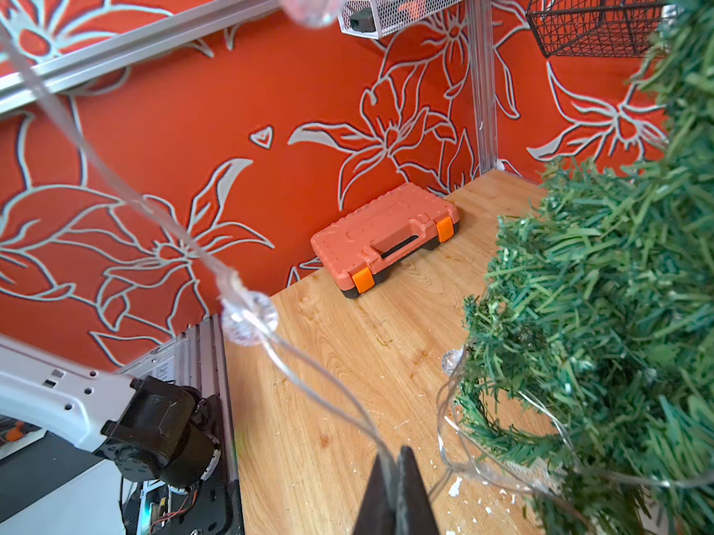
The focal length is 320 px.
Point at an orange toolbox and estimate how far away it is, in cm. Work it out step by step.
Location: (410, 219)
Edge pixels: (328, 270), (442, 199)
Size in the image = √((442 − 328)² + (270 − 199)²) = 134 px
True size ≈ 26.3 cm
Depth = focal length × true size / size in the image = 320 × 26.3 / 134 = 62.8 cm
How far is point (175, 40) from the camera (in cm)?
46.3
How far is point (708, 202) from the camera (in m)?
0.099
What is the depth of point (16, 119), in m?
0.436
